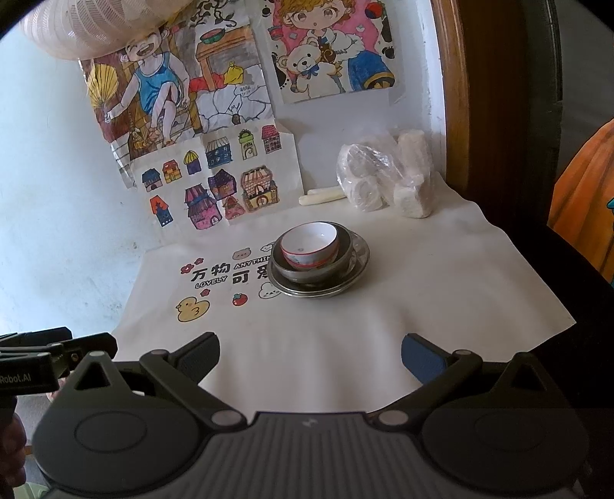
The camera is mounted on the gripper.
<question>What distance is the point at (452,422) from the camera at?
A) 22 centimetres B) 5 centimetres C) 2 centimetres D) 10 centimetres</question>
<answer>B</answer>
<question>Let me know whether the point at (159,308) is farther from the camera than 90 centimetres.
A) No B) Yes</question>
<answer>A</answer>
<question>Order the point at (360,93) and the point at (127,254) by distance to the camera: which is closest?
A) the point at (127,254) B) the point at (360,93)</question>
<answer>B</answer>
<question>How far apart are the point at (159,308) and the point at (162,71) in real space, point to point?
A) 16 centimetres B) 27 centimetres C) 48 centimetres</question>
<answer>C</answer>
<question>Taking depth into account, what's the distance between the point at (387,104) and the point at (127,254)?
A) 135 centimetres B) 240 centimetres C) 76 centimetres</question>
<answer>C</answer>
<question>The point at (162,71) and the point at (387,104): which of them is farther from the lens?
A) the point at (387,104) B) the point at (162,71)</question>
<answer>A</answer>
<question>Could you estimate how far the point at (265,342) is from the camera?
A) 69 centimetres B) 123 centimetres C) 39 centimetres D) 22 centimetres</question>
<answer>C</answer>
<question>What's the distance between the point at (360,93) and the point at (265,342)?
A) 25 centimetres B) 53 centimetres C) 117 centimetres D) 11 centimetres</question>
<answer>B</answer>
